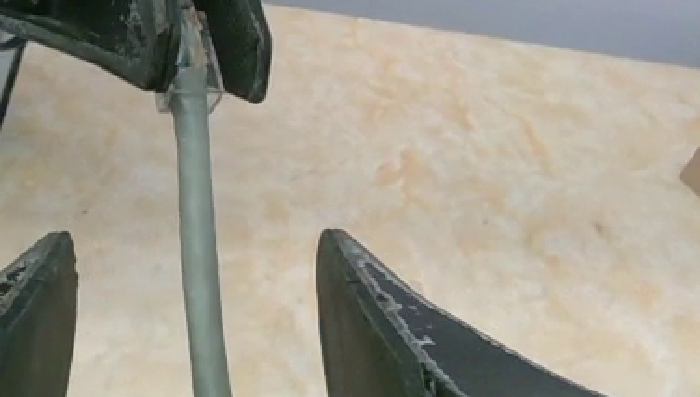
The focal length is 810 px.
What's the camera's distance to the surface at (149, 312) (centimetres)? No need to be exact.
40
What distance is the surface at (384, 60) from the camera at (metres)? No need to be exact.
0.66
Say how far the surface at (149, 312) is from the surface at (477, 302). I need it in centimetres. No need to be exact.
19
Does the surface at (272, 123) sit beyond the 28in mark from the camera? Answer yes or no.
no
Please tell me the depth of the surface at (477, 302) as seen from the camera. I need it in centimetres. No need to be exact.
48
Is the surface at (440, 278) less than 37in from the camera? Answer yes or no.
yes
